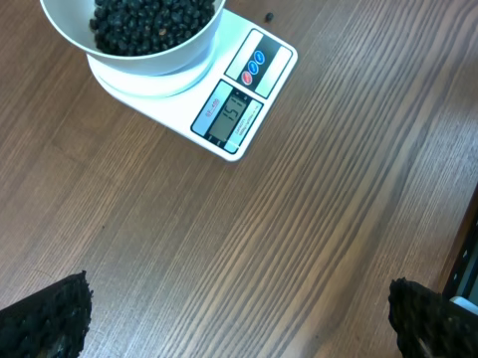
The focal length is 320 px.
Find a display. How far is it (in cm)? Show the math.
Position in the image: (232, 110)
Edge pixels: (216, 137), (240, 98)
Span in the image = sqrt((240 - 216)^2 + (137 - 98)^2) = 46 px
True span: about 5.1 cm
Distance = focal length * true span / span in the image = 320 * 5.1 / 46 = 35.5 cm
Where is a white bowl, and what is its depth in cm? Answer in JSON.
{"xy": [161, 63], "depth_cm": 28.3}
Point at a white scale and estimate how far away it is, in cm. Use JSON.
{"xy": [210, 99], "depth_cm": 34.7}
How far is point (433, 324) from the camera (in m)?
0.078
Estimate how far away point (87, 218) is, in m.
0.342
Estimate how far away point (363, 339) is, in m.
0.335
